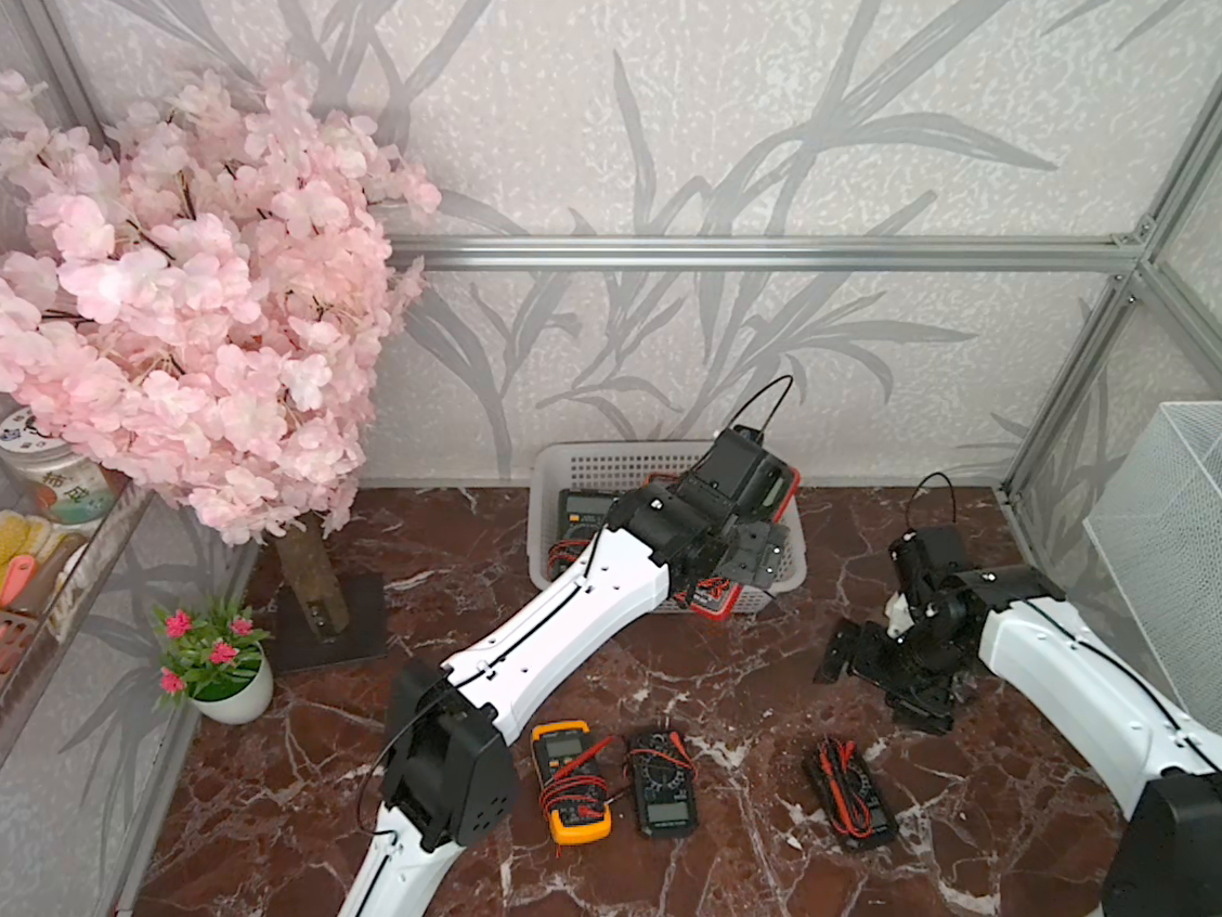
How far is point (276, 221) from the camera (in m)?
0.676
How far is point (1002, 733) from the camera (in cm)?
97.0
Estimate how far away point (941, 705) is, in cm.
78.1
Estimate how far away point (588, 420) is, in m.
1.193
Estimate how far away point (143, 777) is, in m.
0.979
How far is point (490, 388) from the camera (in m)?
1.141
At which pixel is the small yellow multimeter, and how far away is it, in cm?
(575, 798), 87.2 cm
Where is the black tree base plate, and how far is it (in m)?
(294, 636), 1.048 m
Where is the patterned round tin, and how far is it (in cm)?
(85, 493), 73.6 cm
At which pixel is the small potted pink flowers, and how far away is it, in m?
(215, 660), 0.878 m
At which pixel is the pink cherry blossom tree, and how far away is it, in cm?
(205, 281), 53.6 cm
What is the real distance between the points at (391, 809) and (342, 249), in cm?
47.9
